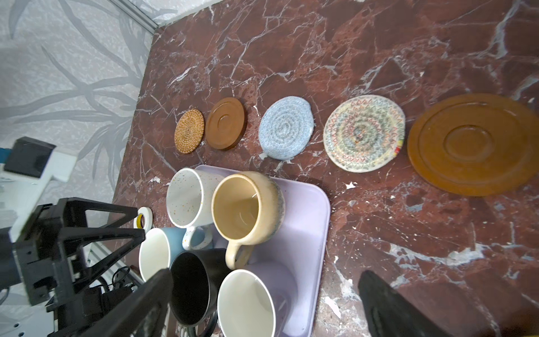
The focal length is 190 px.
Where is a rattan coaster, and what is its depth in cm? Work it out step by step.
Pixel: (189, 128)
Edge pixels: (182, 153), (196, 110)
Apparent size = sqrt((196 - 182)**2 + (153 - 110)**2) = 45 px
Actual size ~ 10.7 cm
Distance = focal length * actual size / apparent size = 190 * 10.7 / 45 = 45.2 cm
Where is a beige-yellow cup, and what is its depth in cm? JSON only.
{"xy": [248, 201], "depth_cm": 32.2}
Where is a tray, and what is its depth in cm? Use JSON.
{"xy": [296, 247], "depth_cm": 29.6}
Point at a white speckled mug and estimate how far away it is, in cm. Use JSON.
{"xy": [191, 187], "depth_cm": 35.7}
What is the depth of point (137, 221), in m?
0.519
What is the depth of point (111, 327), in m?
0.061
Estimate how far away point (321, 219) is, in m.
0.283
